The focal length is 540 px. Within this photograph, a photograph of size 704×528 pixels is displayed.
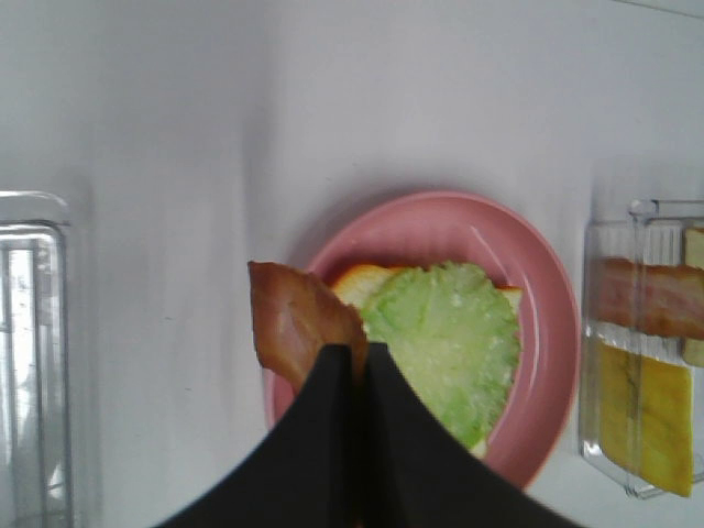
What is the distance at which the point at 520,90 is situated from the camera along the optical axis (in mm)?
363

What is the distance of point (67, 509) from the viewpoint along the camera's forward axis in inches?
10.50

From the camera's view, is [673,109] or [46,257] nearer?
[46,257]

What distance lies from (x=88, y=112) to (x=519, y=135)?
26.0 cm

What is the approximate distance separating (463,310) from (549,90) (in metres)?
0.17

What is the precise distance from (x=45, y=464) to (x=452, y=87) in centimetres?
30.2

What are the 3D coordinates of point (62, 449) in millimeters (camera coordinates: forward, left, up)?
(263, 138, -101)

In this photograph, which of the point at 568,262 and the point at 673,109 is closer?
the point at 568,262

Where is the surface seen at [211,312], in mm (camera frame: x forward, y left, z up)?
(289, 73, -39)

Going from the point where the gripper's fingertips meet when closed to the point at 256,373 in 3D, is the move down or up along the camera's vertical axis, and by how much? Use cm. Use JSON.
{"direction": "down", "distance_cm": 4.2}

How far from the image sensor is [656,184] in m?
0.42

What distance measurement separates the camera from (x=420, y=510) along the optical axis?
6.1 cm

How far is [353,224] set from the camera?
11.27 inches

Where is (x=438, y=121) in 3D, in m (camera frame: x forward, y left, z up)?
(0.339, -0.055, 0.074)

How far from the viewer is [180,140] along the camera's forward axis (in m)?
0.28

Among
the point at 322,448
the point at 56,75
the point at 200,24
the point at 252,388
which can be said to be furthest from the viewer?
the point at 252,388

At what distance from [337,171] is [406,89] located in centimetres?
6.7

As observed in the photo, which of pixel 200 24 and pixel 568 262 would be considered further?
pixel 568 262

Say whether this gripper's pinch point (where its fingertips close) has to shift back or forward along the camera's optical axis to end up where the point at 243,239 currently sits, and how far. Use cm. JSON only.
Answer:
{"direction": "forward", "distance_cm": 17.3}

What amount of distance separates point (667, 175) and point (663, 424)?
0.629ft

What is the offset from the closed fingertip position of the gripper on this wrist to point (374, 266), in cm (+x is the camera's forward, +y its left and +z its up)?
(18.0, -1.4, 1.7)

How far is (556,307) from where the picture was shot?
0.35 m

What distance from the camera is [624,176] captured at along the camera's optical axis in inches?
15.91

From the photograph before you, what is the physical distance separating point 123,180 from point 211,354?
0.10 m

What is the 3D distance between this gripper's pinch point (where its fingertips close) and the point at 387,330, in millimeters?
180

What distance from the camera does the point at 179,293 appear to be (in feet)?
0.93

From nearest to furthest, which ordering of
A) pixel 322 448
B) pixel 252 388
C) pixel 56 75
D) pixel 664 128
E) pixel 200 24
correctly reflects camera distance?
pixel 322 448, pixel 56 75, pixel 200 24, pixel 252 388, pixel 664 128
